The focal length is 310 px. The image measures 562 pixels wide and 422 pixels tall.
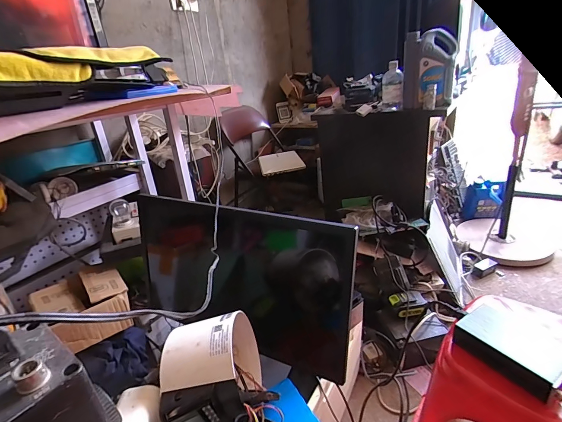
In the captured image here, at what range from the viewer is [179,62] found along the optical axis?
157.7 cm

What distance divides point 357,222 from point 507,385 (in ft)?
2.465

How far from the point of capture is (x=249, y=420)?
390 millimetres

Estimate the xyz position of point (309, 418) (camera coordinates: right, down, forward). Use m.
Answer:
(0.042, 0.300, 0.444)

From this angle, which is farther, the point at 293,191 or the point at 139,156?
the point at 293,191

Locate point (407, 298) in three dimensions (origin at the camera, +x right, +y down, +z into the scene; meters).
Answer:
(0.414, 0.287, 1.009)

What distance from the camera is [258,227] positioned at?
1644 mm

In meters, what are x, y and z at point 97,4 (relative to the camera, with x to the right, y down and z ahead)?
(-0.703, -0.792, 1.177)

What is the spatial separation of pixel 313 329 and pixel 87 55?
70.2cm

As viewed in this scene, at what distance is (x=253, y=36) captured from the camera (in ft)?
6.753

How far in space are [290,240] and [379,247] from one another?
55.4 centimetres

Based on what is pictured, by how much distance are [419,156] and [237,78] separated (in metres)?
1.269

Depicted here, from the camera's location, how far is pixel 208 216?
3.901 feet

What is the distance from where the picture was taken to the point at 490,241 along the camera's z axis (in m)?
1.475

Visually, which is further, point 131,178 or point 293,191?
point 293,191

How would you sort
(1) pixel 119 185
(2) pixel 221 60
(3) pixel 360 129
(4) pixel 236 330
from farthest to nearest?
(2) pixel 221 60, (3) pixel 360 129, (1) pixel 119 185, (4) pixel 236 330

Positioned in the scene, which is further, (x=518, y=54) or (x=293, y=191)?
(x=293, y=191)

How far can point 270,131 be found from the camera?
212.8 cm

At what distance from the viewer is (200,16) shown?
1.631 meters

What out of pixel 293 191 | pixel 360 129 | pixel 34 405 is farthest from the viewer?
pixel 293 191

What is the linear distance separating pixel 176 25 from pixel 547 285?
2.008 m

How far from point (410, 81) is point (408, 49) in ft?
0.341

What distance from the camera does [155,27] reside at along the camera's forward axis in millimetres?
1441
